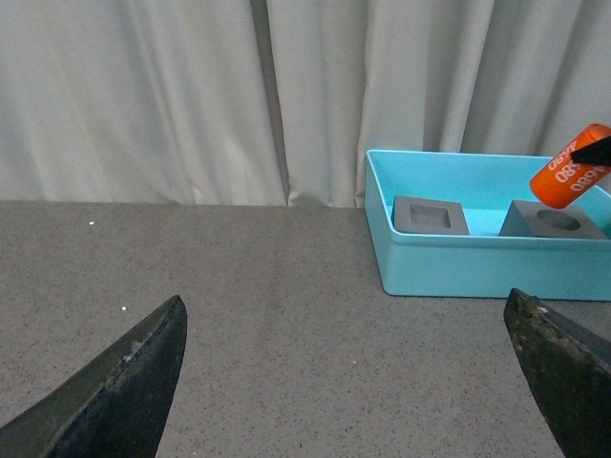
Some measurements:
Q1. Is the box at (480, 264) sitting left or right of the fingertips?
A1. right

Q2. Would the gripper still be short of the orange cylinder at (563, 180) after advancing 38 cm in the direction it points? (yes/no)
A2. no

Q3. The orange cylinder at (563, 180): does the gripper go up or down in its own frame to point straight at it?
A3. down

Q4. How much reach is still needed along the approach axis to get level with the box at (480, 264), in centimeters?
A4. 28.9 cm

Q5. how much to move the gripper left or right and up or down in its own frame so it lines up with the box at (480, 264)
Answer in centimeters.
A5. right by 19.7 cm, down by 18.6 cm

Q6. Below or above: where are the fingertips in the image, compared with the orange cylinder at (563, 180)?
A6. below

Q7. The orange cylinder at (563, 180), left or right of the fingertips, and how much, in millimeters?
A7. right by 266 mm

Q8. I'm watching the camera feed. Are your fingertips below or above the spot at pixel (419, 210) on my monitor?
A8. below

